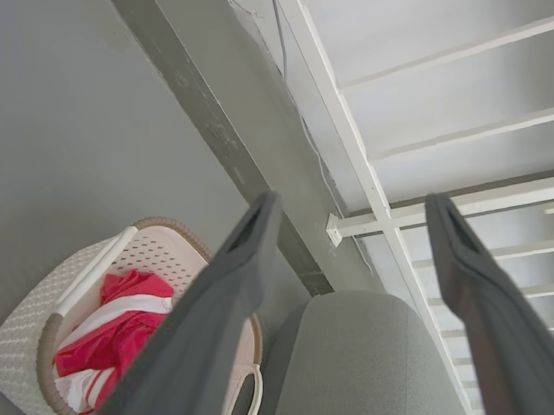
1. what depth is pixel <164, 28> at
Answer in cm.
about 63.4cm
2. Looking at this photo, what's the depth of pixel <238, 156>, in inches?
about 30.2in
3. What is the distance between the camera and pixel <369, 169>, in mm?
about 850mm
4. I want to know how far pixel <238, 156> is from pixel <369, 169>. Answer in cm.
about 30.6cm
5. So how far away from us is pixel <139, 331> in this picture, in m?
about 0.480m
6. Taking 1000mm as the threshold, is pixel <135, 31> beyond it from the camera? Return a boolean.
false
